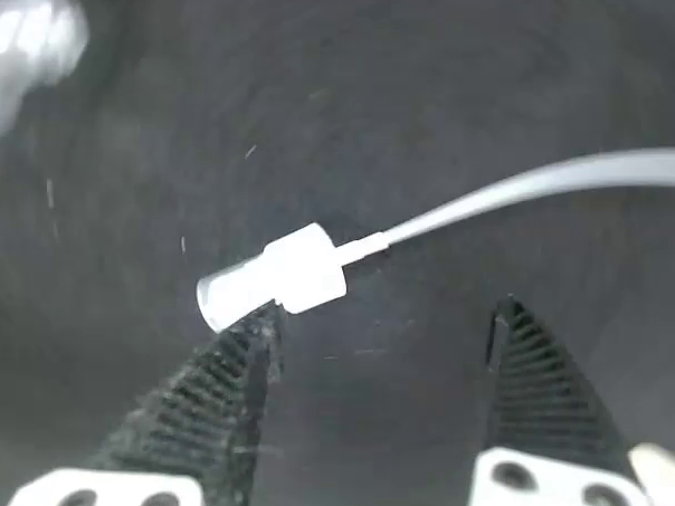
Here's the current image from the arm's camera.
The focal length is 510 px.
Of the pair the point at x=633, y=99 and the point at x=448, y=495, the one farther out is the point at x=448, y=495.
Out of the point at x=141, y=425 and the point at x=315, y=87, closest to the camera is the point at x=141, y=425.
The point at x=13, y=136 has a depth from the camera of 137 mm.
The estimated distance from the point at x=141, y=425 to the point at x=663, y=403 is 198 mm.
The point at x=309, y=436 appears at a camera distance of 197 mm.
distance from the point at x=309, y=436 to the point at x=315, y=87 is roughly 130 mm
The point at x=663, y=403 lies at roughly 200 mm from the camera.
